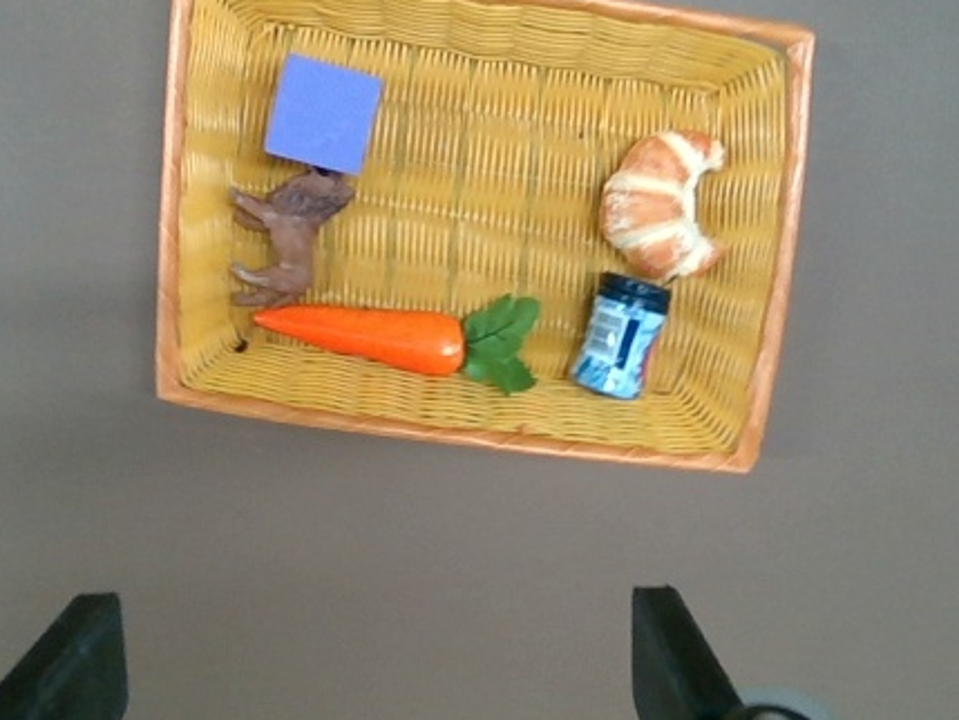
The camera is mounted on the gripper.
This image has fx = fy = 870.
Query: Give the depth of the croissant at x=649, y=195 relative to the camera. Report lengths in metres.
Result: Around 0.555 metres
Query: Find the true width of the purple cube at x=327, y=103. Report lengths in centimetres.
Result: Around 5.9 centimetres
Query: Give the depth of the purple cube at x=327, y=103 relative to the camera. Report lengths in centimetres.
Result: Around 52.4 centimetres
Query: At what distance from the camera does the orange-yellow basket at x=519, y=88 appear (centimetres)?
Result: Around 58.7 centimetres
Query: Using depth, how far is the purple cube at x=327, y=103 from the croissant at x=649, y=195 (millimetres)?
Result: Around 211 millimetres
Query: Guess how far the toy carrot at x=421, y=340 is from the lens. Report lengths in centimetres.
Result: Around 58.0 centimetres
